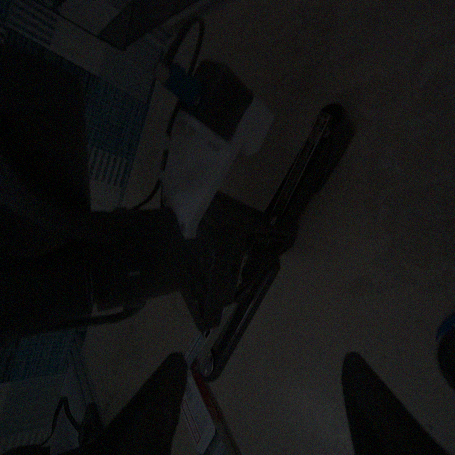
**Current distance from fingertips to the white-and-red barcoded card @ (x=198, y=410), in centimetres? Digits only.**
23.3

